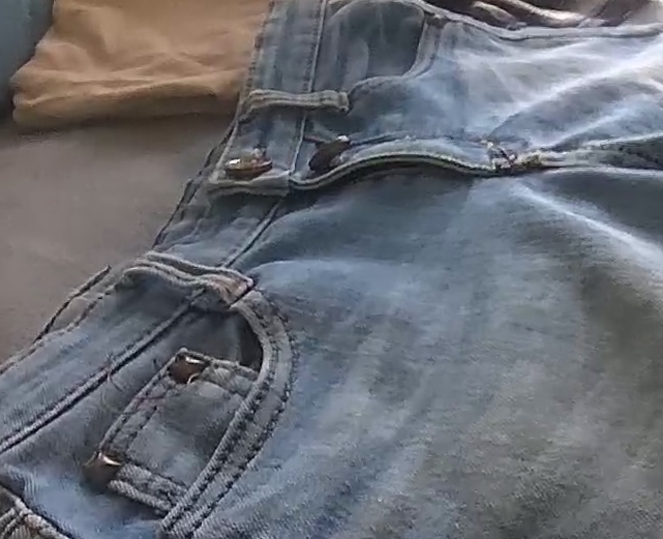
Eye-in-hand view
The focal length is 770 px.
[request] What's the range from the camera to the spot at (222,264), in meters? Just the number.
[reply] 0.273
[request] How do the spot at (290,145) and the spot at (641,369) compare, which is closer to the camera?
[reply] spot at (641,369)
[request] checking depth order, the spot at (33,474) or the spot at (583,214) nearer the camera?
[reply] spot at (33,474)
